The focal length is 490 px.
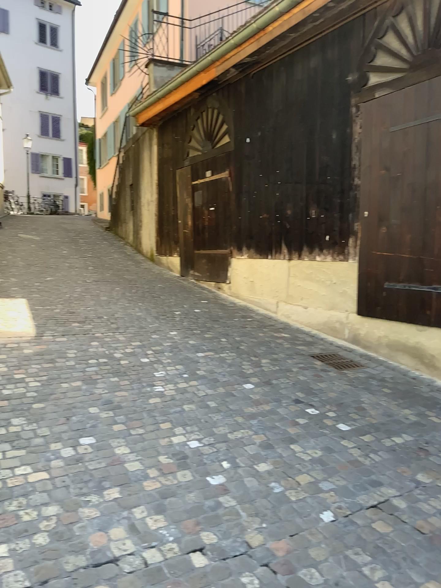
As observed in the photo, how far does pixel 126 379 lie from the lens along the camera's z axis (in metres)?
4.14

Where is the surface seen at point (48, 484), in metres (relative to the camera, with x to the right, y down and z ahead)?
(-0.93, 1.03, 2.62)

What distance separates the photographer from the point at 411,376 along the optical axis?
4.82m

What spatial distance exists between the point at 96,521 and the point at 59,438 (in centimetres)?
88

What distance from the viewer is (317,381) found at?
4.47 metres

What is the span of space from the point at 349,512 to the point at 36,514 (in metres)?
1.58

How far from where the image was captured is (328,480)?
112 inches

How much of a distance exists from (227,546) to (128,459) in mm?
911

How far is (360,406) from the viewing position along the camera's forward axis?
397 centimetres

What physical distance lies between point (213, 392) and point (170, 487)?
4.54ft

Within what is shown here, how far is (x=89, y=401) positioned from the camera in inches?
144

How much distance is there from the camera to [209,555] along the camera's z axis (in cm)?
218

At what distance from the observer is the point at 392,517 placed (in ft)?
8.40

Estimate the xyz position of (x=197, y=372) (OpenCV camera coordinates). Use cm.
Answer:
(-22, 73, 445)

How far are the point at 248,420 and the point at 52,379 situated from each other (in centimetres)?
165

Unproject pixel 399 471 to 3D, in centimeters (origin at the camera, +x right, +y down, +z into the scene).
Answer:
(110, 110, 302)

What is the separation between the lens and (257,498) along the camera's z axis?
2.63 m
